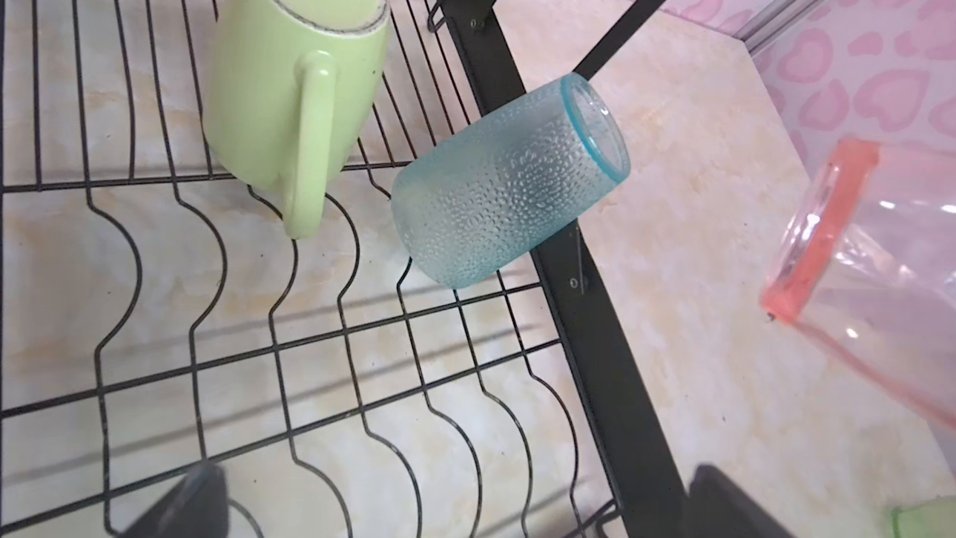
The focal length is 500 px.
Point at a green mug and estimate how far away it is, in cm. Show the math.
Position in the image: (299, 44)
Edges: (212, 56), (372, 102)
Size in pixels = √((372 - 212)² + (102 - 56)²) = 166 px
Real size ≈ 7.2 cm
Distance from the camera = focal length · real size / size in pixels = 500 · 7.2 / 166 = 21.7 cm
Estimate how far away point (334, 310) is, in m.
0.277
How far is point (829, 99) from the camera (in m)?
0.675
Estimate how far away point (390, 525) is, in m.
0.246
